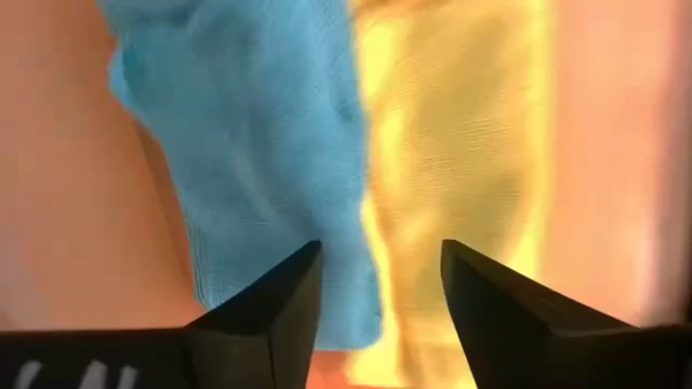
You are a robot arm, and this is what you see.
Q: How far does the camera sit from the spot at column 193, row 312 in millimeters? Answer in a sentence.
A: I'd estimate 176 mm.
Q: How far does the camera sit from the spot at column 18, row 291 in millimeters? Answer in a sentence.
A: I'd estimate 159 mm.
Q: How far does the camera sit from the spot at column 622, row 25 in millimeters? Answer in a sentence.
A: I'd estimate 164 mm.
Q: How far does the camera sit from the spot at column 462, row 324 in millimeters? Answer in a sentence.
A: I'd estimate 90 mm.
